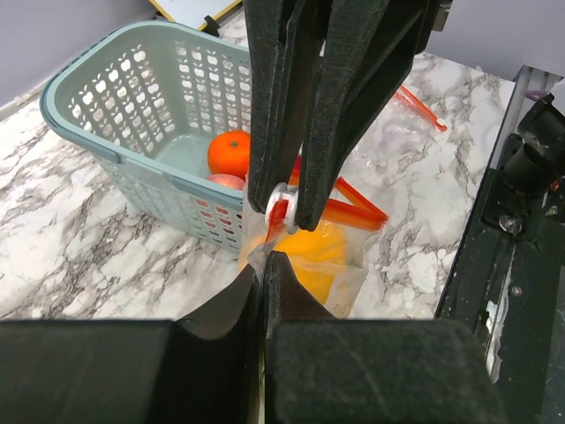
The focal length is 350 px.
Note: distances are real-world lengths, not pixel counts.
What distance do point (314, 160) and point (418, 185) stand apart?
1.496 ft

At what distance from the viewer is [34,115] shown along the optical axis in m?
0.56

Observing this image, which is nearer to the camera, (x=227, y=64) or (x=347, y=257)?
(x=347, y=257)

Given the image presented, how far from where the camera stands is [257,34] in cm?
9.1

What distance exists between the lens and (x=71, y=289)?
40.9 cm

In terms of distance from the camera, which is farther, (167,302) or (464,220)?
(464,220)

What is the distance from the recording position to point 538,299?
42.1cm

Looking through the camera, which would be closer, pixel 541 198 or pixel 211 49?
pixel 211 49

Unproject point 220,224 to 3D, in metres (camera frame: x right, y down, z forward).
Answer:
(-0.069, 0.009, 0.366)

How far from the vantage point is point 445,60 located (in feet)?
2.24

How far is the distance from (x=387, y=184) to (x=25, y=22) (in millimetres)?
632

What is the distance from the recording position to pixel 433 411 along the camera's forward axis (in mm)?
29

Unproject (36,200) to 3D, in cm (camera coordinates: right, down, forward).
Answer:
(-34.4, -2.2, 47.2)

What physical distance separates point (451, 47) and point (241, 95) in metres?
0.51

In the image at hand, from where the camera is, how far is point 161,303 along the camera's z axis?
40.4 cm

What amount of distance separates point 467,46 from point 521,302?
52.9cm

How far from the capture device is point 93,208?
469mm

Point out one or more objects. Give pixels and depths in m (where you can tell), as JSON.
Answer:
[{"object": "orange fruit", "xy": [230, 153], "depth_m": 0.450}, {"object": "zip-top bag", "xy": [355, 278]}, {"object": "red-orange zipper", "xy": [357, 210], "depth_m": 0.173}, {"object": "teal basket", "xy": [106, 97], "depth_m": 0.399}]
